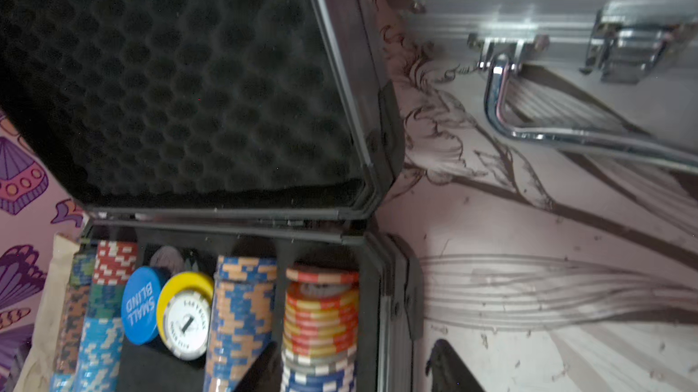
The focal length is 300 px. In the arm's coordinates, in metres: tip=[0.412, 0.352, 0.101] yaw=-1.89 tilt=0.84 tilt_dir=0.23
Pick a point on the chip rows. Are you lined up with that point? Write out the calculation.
Chip rows: at (319, 343)
Spot straight below the gripper: (437, 317)
Gap right in the picture ≈ -0.034 m
Gap up in the picture ≈ -0.005 m
Picture right, in the arm's axes = (cos(yaw), sin(yaw)) = (cos(-1.89), sin(-1.89)) = (-0.314, -0.949)
Picture up, in the arm's axes = (-sin(yaw), cos(yaw)) = (0.949, -0.314)
Move = gap right · picture right + gap up · picture up = -0.034 · (-0.314, -0.949) + (-0.005) · (0.949, -0.314) = (0.006, 0.034) m
New position = tip + move = (0.412, 0.352) + (0.006, 0.034) = (0.418, 0.386) m
Distance to move = √(0.006² + 0.034²) = 0.035 m
Lined up (within 0.02 m)? 0.035 ≥ 0.02, so no
